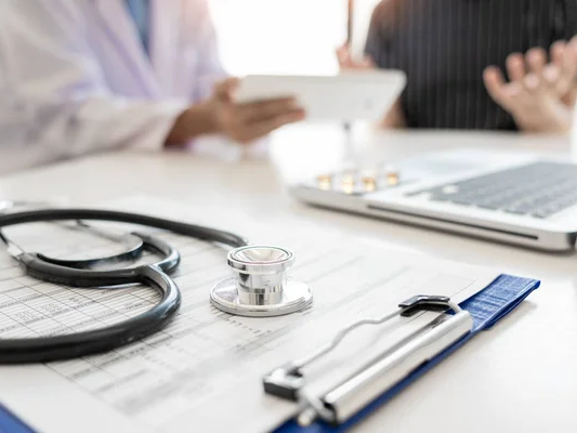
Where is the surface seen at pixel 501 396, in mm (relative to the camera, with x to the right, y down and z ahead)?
(87, 74, 244)

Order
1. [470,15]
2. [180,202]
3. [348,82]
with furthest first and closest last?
[470,15] > [348,82] > [180,202]

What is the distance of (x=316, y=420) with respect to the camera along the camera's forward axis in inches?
8.4

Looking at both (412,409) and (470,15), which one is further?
(470,15)

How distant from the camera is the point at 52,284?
13.1 inches

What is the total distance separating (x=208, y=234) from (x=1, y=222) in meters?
0.15

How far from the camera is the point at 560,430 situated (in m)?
0.22

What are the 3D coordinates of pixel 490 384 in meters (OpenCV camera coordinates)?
(0.09, 0.07, 0.25)

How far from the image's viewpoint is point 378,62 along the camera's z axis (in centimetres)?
188

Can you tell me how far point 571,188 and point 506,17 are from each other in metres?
1.36

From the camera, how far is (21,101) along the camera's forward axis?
96 cm

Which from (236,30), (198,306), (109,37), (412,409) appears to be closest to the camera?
(412,409)

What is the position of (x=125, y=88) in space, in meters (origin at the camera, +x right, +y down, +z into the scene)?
(-0.31, -0.24, 1.12)

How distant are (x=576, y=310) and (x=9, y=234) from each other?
0.39 m

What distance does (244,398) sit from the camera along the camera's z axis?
0.73 ft

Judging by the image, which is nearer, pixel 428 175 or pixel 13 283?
pixel 13 283

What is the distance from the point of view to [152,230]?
448 millimetres

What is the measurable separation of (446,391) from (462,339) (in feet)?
0.13

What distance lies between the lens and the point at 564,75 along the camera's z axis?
1.23 meters

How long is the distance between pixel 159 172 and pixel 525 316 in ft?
1.81

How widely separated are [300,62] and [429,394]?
2.40 meters

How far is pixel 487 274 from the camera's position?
356 mm

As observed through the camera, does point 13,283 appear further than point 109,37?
No
